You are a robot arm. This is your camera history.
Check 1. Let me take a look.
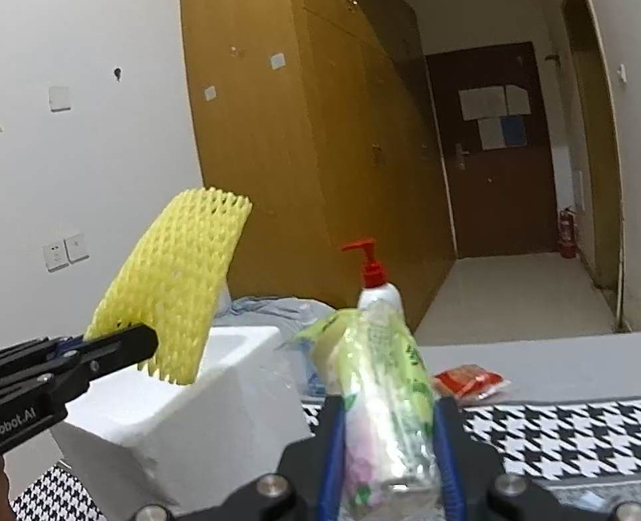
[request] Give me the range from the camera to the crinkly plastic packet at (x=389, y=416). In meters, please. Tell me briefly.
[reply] That's 0.11 metres.
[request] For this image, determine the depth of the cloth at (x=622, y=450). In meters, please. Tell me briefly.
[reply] That's 0.27 metres.
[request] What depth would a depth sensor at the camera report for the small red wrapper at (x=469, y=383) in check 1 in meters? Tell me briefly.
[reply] 0.42 metres from the camera.
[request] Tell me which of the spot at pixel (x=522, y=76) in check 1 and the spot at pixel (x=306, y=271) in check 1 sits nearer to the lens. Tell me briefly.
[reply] The spot at pixel (x=306, y=271) in check 1 is nearer the lens.
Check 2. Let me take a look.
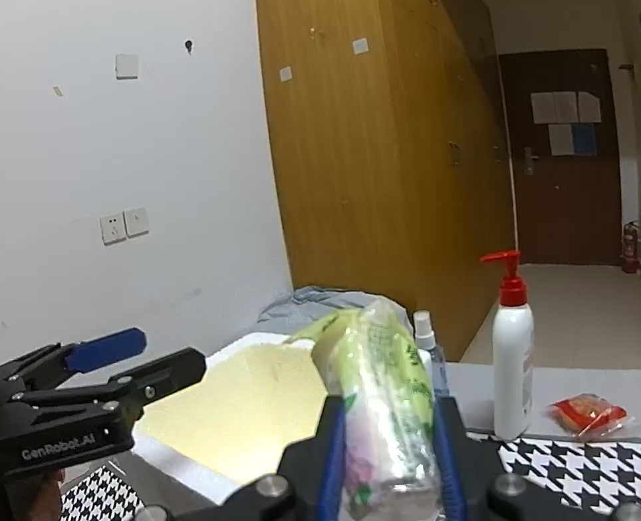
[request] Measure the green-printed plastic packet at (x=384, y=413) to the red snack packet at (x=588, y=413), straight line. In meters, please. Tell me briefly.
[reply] ~0.36 metres
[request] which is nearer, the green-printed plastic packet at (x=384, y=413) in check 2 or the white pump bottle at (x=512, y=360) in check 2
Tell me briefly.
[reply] The green-printed plastic packet sits closer.
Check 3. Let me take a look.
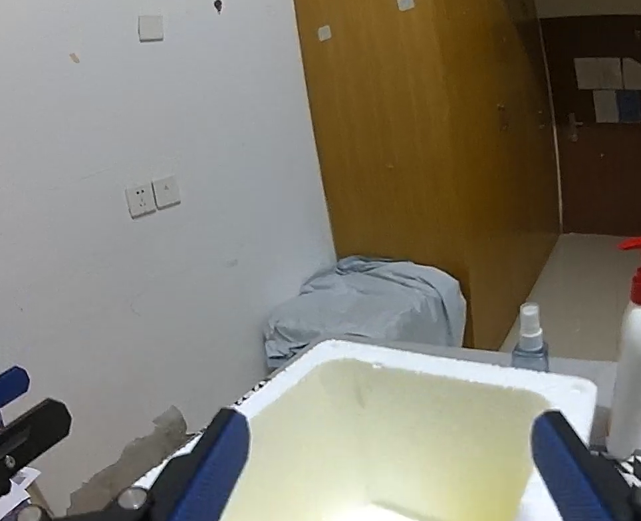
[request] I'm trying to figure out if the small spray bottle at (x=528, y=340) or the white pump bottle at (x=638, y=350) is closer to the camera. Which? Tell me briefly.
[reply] Should be the white pump bottle.
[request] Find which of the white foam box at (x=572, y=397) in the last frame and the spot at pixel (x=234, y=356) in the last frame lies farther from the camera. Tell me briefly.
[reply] The farther one is the spot at pixel (x=234, y=356) in the last frame.
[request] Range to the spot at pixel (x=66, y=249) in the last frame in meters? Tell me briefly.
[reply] It's about 0.92 metres away.
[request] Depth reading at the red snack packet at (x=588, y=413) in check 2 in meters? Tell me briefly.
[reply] Maybe 0.34 metres.
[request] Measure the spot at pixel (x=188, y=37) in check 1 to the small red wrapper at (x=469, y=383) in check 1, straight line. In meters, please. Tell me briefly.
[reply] Somewhere around 1.90 metres.
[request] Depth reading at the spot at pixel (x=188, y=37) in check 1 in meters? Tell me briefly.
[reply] Looks like 1.65 metres.
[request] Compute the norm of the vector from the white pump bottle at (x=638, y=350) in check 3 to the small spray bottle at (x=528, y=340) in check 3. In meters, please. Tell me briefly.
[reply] Best guess: 0.11 metres.
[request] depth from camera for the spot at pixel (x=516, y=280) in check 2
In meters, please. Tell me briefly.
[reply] The camera is 0.36 metres from the spot at pixel (x=516, y=280) in check 2.
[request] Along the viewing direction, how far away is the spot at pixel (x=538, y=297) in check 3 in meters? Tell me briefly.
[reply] 2.22 metres or so.
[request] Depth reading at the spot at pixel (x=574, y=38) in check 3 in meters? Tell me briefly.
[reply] 2.68 metres or so.
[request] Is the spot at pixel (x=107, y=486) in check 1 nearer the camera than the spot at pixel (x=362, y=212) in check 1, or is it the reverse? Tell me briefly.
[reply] The spot at pixel (x=107, y=486) in check 1, by the look of it.
